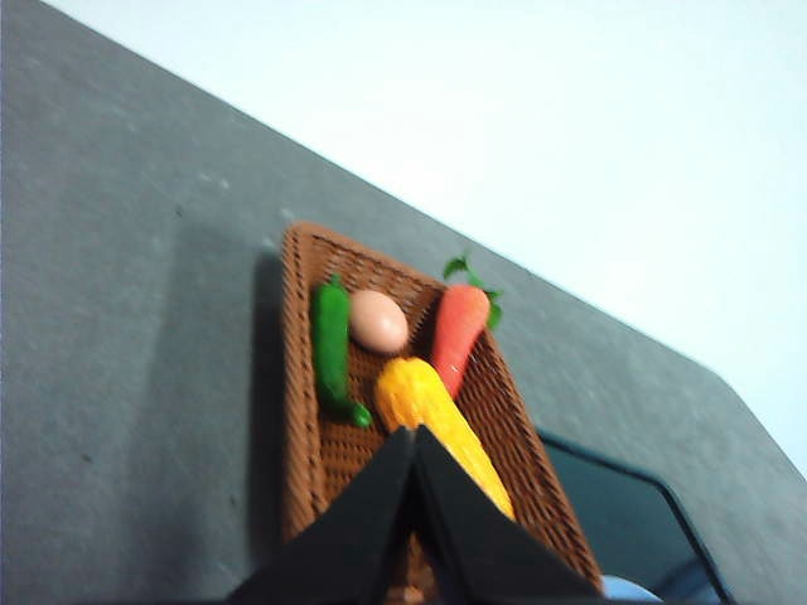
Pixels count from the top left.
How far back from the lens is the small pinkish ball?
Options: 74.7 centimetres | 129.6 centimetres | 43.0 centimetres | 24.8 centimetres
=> 43.0 centimetres
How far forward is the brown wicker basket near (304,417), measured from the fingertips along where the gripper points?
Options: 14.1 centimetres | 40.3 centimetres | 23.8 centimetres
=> 14.1 centimetres
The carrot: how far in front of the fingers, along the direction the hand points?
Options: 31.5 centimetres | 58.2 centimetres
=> 31.5 centimetres
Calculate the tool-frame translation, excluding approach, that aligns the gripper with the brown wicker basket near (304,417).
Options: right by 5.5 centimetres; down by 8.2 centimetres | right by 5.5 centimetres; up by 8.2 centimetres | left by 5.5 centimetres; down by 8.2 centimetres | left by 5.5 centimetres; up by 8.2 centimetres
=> left by 5.5 centimetres; down by 8.2 centimetres
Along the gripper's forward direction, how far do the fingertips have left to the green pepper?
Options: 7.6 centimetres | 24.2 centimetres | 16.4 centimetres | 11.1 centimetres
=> 24.2 centimetres
